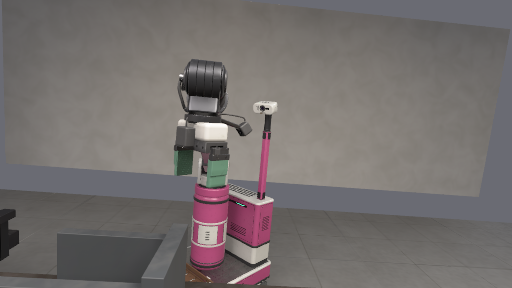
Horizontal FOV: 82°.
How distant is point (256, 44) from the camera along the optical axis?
4.887 meters

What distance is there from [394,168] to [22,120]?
21.141 ft

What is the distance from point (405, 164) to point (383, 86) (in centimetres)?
146.5

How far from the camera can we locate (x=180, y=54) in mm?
4851

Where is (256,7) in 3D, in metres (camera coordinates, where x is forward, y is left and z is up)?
(4.810, -0.008, 2.240)

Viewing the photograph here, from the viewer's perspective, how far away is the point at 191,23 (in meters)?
4.795

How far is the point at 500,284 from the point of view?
247.8 centimetres

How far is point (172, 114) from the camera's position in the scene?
4973mm

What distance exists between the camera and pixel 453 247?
10.286 feet

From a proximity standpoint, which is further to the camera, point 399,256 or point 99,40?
point 99,40

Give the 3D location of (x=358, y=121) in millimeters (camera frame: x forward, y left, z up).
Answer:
(5142, -1798, 395)

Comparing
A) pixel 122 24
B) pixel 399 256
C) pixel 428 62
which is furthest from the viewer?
pixel 428 62

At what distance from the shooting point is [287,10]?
4839 mm

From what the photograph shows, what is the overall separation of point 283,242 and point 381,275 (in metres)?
0.909

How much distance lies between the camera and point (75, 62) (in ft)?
15.712

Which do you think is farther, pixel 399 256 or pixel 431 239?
pixel 431 239

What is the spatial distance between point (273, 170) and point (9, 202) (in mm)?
3623

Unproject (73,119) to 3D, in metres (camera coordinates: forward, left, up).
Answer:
(4.907, 3.055, 0.410)

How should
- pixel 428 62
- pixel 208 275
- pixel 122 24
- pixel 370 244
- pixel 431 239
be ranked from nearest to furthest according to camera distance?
pixel 208 275 → pixel 370 244 → pixel 431 239 → pixel 122 24 → pixel 428 62

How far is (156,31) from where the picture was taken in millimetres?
4785

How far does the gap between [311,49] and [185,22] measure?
212.9 cm

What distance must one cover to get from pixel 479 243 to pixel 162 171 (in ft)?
14.954

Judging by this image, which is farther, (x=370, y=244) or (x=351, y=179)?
(x=351, y=179)
